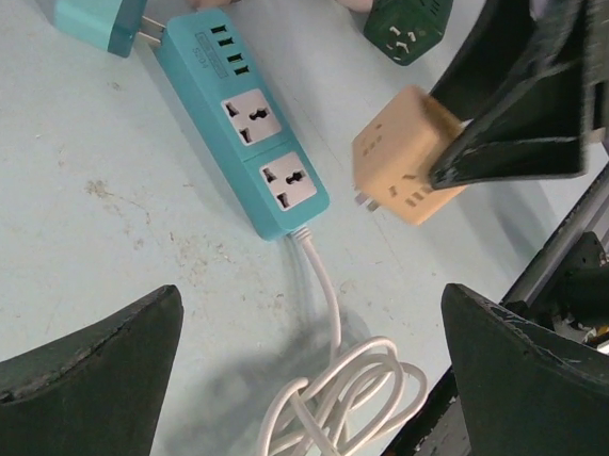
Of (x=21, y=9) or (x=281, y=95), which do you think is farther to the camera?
(x=281, y=95)

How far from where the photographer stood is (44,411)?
0.07 meters

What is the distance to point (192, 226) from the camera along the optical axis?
306 mm

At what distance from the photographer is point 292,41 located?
1.261ft

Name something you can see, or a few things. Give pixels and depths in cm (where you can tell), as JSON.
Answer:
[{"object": "dark green cube", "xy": [409, 20], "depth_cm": 39.8}, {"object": "coiled white cord", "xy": [333, 409]}]

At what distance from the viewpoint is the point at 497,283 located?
1.476 feet

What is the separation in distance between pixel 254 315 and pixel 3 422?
0.824ft

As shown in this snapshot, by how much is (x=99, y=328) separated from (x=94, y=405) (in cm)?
1.9

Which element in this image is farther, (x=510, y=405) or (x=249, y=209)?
(x=249, y=209)

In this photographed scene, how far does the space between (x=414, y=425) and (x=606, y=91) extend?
0.903 feet

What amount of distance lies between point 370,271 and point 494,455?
26.9cm

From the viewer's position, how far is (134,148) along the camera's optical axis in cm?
29.9

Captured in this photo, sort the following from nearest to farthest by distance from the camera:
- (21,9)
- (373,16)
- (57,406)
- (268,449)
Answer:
(57,406), (268,449), (21,9), (373,16)

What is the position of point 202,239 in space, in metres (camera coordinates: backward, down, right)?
(-0.307, 0.008, -0.068)

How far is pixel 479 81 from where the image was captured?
0.936 feet

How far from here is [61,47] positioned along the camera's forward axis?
0.29 meters

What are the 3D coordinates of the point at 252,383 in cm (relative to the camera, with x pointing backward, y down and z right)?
(-30.2, 10.3, -3.4)

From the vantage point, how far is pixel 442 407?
379 mm
